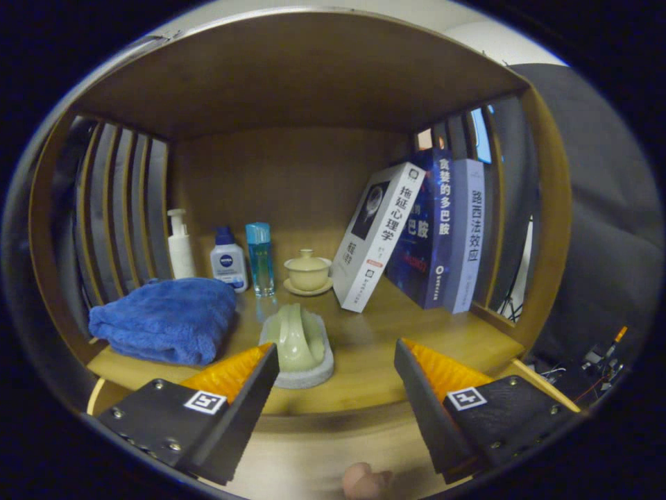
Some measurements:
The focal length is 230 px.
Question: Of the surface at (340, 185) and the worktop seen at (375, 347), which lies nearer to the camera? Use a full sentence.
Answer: Measured from the camera, the closer of the surface at (340, 185) and the worktop seen at (375, 347) is the worktop seen at (375, 347).

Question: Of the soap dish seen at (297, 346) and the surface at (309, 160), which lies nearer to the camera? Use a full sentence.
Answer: Measured from the camera, the closer of the soap dish seen at (297, 346) and the surface at (309, 160) is the soap dish seen at (297, 346).

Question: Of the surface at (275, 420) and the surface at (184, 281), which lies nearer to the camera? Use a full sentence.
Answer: Measured from the camera, the closer of the surface at (275, 420) and the surface at (184, 281) is the surface at (275, 420).

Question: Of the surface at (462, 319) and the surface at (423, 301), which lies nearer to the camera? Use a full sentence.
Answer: Measured from the camera, the closer of the surface at (462, 319) and the surface at (423, 301) is the surface at (462, 319).

